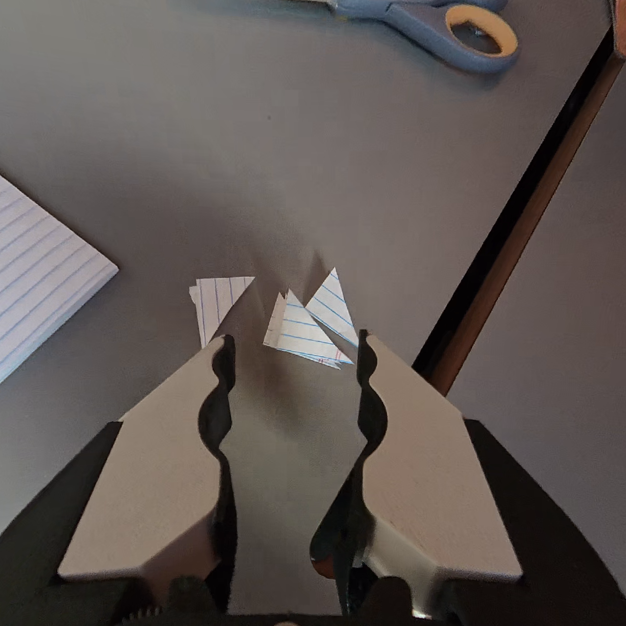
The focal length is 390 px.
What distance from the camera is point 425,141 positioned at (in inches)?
9.26

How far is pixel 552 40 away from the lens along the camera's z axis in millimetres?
295

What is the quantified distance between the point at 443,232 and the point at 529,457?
0.386ft

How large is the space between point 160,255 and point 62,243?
3.8 cm

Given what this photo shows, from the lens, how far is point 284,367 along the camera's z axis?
167mm

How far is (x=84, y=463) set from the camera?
7.6 centimetres

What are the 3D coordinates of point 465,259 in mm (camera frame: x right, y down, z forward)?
(77, -24, 211)

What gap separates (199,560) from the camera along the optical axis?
0.064 meters

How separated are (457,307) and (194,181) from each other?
141mm

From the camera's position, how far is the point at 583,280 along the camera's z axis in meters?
0.223

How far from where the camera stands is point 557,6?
310 millimetres

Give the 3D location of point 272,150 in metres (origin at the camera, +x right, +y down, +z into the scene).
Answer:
(-0.021, -0.077, 0.209)

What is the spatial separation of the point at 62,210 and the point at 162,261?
0.046 meters

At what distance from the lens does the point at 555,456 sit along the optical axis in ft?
0.587

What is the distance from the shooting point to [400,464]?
3.07 inches

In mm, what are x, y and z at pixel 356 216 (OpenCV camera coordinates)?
(21, -45, 206)
